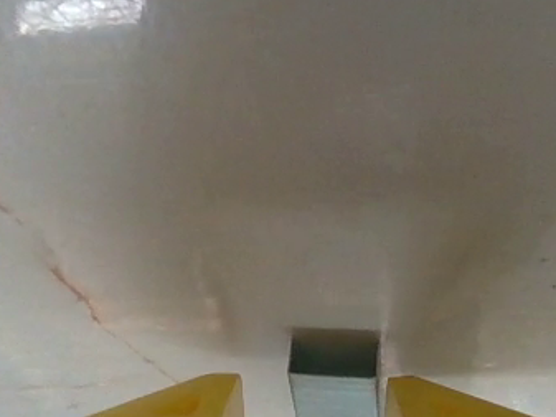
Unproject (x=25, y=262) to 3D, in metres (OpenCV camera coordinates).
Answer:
(-0.034, 0.007, 0.089)

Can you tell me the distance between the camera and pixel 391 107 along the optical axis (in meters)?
0.06

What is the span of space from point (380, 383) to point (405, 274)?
0.03 metres

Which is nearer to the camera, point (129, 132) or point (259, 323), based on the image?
point (129, 132)

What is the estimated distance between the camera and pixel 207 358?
101mm

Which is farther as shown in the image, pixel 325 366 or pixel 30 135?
pixel 325 366

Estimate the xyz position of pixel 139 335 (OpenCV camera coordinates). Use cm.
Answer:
(-2.0, 1.9, 9.8)

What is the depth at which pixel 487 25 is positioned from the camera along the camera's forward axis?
54 millimetres

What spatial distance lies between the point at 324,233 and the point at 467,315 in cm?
2.3

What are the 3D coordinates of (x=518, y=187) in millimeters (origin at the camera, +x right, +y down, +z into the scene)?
(25, -2, 67)

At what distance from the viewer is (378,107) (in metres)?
0.06

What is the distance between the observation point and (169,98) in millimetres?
65

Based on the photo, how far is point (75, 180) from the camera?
7.5 cm

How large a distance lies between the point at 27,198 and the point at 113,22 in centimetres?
3.0

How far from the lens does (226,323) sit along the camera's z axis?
0.09m

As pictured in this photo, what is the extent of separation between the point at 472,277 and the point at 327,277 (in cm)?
1.8

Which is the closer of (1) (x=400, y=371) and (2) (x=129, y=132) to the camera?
(2) (x=129, y=132)

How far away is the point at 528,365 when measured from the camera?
0.295 feet

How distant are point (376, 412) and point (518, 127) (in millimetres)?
53

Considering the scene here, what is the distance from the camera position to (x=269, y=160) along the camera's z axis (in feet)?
0.23

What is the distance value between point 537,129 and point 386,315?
35mm
